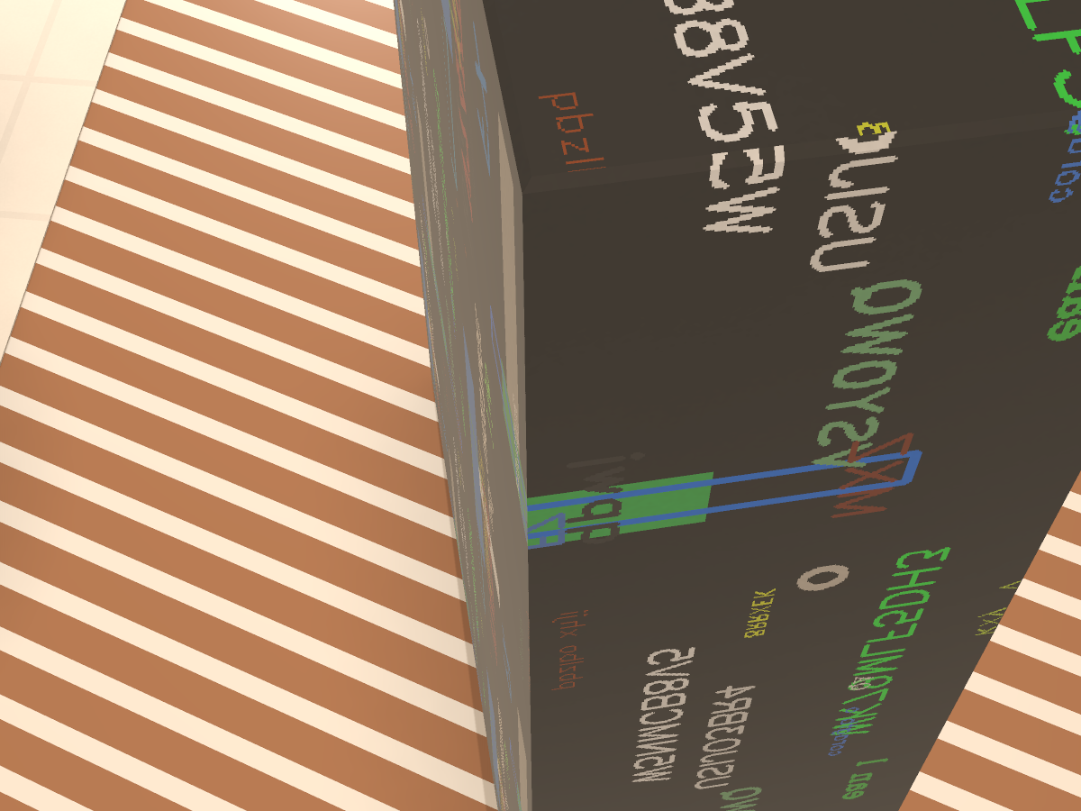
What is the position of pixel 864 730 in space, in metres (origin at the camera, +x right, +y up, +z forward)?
(0.042, -0.042, 0.212)

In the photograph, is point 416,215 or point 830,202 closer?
point 830,202

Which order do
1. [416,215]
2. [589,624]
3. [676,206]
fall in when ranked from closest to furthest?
[676,206]
[589,624]
[416,215]

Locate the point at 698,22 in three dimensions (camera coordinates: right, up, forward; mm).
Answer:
(12, 28, 121)

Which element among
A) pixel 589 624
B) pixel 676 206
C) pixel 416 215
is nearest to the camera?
pixel 676 206

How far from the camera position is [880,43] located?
0.392 ft

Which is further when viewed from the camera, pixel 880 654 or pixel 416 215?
pixel 416 215

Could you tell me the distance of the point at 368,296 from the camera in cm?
46.1

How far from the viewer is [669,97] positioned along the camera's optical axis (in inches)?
4.58

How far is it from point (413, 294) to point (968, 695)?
0.186 meters

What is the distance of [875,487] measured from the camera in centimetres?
15.7

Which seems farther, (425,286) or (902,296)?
(425,286)

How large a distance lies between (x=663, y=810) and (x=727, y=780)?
0.038 feet

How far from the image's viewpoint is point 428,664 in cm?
39.8

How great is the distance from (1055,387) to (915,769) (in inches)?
3.85

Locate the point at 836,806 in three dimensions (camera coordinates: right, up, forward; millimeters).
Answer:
(43, -58, 237)

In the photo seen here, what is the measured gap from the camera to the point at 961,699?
393 millimetres

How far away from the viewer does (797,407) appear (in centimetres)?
14.2

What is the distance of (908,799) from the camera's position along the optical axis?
38.0 centimetres

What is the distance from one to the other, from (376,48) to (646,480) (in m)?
0.390

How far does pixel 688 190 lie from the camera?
0.115 meters

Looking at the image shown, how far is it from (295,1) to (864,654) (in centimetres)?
39.0

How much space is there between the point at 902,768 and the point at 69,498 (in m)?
0.264
